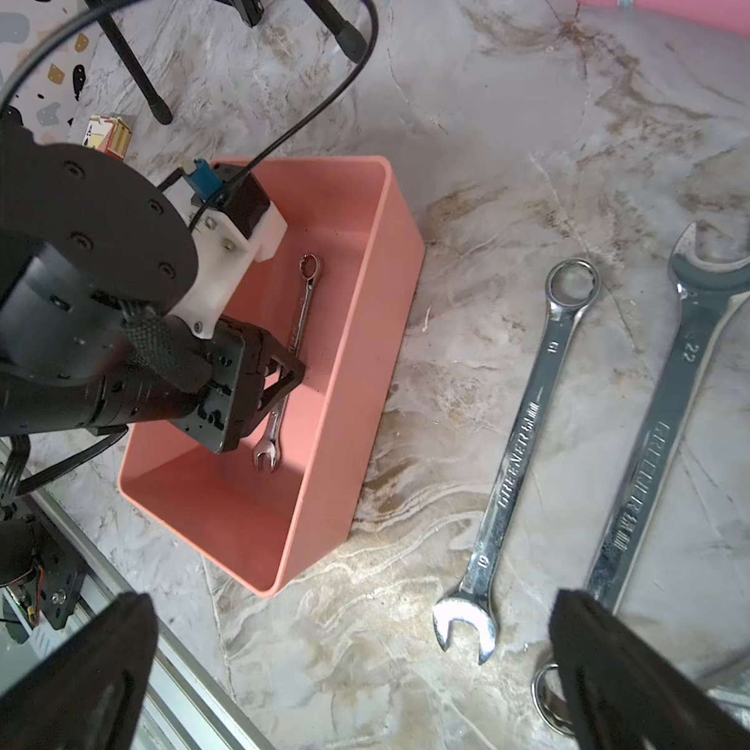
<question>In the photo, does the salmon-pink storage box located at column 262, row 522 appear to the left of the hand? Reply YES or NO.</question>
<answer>YES</answer>
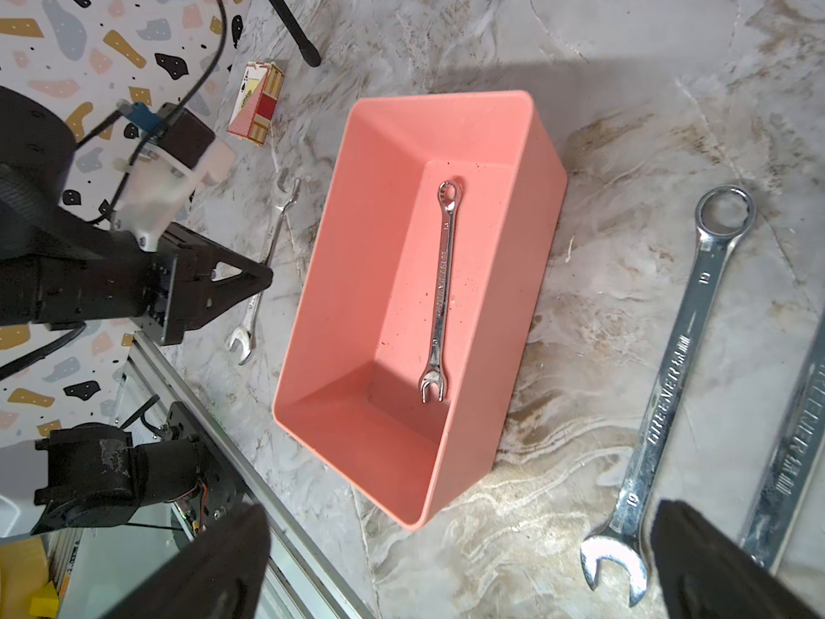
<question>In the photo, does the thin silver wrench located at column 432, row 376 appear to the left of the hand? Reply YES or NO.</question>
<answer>YES</answer>
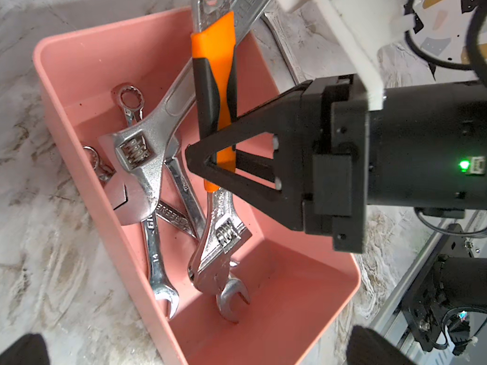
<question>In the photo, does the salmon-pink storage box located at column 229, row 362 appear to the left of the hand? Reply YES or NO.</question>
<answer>NO</answer>
